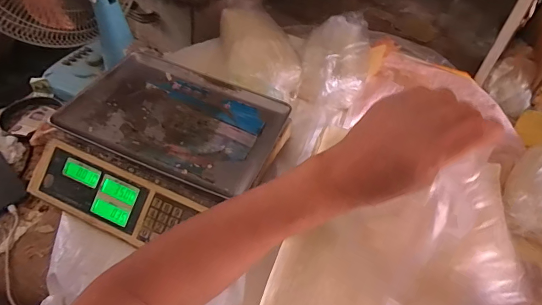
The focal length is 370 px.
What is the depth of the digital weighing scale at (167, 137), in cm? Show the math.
Edge pixels: (66, 102), (248, 189)
Actual span ≈ 33.4 cm
Apparent span = √((248 - 66)² + (189 - 102)²) = 202 px
Distance from the camera = focal length × actual span / apparent span = 370 × 33.4 / 202 = 61.2 cm
